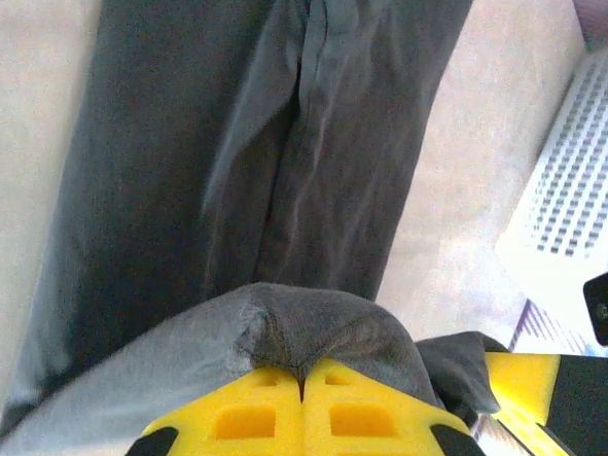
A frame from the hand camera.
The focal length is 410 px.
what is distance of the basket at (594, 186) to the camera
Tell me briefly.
Roughly 16.0 in from the viewpoint.
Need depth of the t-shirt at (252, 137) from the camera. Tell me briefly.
It's roughly 7.9 in from the lens.
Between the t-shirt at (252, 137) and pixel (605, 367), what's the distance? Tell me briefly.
The distance is about 8.0 in.
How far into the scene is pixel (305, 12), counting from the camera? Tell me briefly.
7.9 in from the camera.
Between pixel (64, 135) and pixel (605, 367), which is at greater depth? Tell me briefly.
Pixel (605, 367) is deeper.
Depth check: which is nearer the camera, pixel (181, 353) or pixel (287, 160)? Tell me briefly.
Pixel (181, 353) is closer to the camera.
